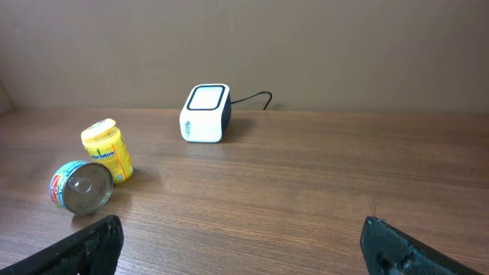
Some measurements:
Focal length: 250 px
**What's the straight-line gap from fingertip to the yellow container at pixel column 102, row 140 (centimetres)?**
36.0 cm in a straight line.

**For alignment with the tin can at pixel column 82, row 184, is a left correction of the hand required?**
Yes.

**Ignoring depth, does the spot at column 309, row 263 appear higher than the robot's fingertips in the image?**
No.

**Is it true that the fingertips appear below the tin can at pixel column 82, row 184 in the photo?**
Yes.

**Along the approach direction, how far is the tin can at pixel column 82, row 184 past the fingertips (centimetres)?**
About 20.8 cm along the axis.

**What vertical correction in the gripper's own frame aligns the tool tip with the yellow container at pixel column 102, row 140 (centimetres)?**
It's 9.3 cm down.

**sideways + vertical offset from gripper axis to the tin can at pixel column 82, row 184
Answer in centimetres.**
Move the gripper 22.3 cm left and 13.0 cm down.

